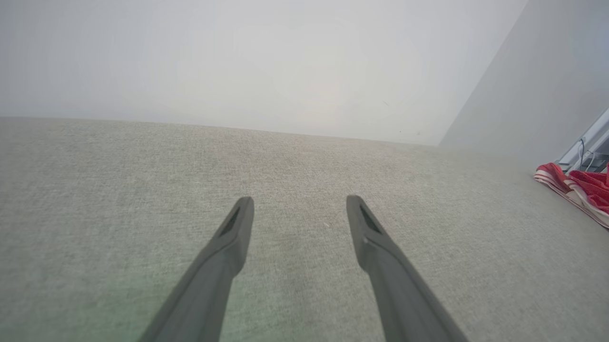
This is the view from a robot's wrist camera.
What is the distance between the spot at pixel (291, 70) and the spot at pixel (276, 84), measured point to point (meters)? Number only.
0.033
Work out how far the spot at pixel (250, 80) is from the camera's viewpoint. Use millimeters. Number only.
371
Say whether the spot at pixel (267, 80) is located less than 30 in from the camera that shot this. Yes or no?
yes
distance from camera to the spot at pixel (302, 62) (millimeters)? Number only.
380
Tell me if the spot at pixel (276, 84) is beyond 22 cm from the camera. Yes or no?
yes
